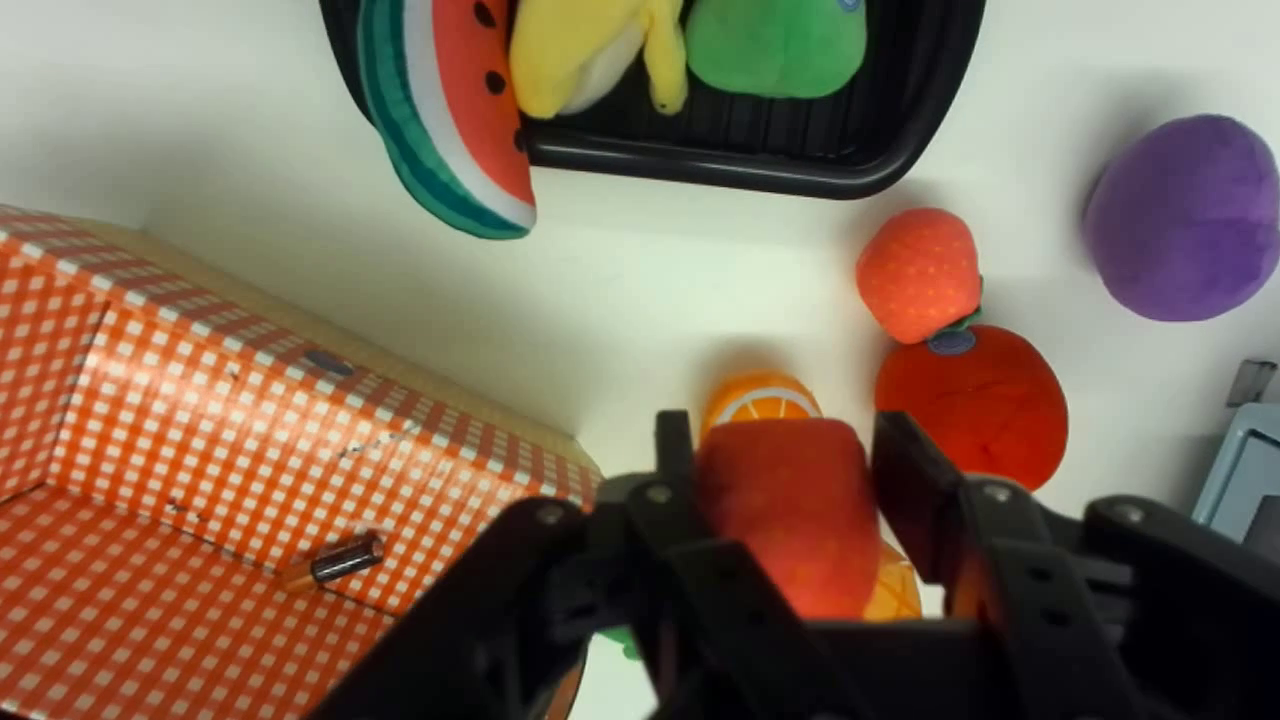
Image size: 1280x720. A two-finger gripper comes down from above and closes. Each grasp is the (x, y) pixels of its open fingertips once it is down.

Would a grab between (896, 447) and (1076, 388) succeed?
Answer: Yes

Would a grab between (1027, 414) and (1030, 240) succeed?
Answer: No

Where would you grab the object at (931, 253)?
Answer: [[885, 407], [1073, 365]]

